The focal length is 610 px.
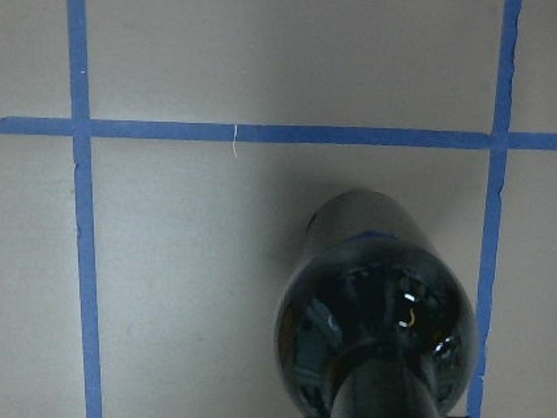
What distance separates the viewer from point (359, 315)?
18.4 centimetres

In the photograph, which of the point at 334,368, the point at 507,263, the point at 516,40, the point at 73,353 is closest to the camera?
the point at 334,368

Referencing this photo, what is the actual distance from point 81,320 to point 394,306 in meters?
0.26

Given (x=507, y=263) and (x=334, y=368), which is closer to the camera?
(x=334, y=368)

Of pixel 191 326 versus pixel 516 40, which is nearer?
pixel 516 40

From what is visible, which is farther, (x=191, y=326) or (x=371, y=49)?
(x=191, y=326)

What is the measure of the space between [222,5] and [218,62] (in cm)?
3.1

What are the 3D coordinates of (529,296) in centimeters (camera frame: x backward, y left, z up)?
(-36.7, -15.6, -5.5)

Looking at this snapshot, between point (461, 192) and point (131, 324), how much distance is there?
217mm

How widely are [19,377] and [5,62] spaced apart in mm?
191

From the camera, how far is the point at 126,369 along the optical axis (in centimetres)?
39.1

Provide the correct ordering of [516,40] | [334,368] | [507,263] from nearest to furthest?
[334,368], [516,40], [507,263]

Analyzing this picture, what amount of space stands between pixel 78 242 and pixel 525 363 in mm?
287

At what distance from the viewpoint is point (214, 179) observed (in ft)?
1.20

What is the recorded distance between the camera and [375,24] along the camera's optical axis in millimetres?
346

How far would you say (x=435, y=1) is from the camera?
34.1cm

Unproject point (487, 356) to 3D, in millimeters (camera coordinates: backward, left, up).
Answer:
(-375, -133, -94)

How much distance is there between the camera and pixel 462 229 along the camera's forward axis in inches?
14.26

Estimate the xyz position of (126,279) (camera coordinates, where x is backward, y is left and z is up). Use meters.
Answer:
(-0.381, 0.092, -0.043)

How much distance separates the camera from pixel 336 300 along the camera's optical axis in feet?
0.62

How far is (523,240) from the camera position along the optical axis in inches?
14.21

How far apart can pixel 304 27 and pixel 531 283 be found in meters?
0.21

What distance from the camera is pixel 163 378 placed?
0.39 meters
